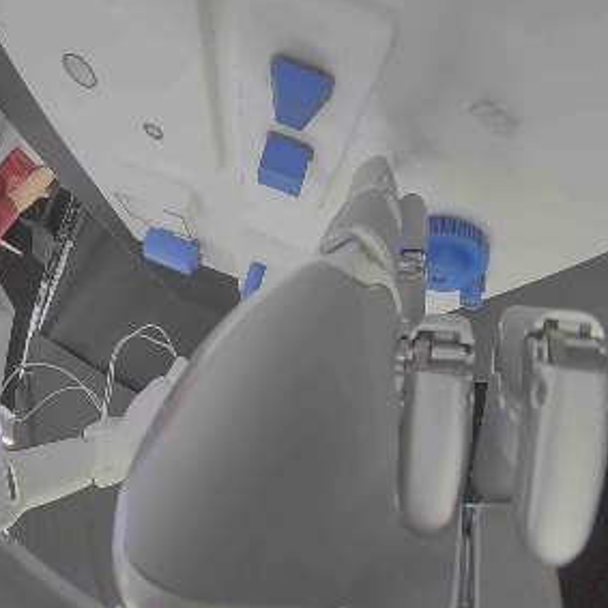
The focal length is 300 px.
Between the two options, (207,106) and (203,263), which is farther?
(203,263)

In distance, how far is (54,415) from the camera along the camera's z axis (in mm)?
995

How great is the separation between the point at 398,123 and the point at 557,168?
0.078 m

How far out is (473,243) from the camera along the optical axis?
0.483 ft

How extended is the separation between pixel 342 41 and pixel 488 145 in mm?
73

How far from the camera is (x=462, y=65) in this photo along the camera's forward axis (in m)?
0.080

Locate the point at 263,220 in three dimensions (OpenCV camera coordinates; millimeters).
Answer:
(-33, -53, 225)

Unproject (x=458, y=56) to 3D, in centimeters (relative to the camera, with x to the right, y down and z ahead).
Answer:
(5.4, -6.8, 7.8)

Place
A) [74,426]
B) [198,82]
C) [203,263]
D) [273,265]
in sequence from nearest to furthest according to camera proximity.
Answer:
[198,82], [273,265], [203,263], [74,426]

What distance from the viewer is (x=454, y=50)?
0.251 feet

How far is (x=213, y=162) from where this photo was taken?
0.160 meters

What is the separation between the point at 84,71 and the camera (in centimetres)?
10.9

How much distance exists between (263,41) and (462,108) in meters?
0.080

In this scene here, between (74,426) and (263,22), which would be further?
(74,426)

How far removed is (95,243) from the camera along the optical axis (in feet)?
4.076

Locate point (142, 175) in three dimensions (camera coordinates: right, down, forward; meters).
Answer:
(-0.130, -0.082, 0.204)

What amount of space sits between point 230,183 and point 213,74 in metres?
0.083

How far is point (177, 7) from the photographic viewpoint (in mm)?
79

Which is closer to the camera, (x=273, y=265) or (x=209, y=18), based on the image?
(x=209, y=18)

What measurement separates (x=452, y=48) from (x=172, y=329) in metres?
1.250

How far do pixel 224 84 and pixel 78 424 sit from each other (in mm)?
1354

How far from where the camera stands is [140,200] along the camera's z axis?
0.685 feet

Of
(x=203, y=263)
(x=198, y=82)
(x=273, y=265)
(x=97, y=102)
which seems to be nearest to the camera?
(x=198, y=82)
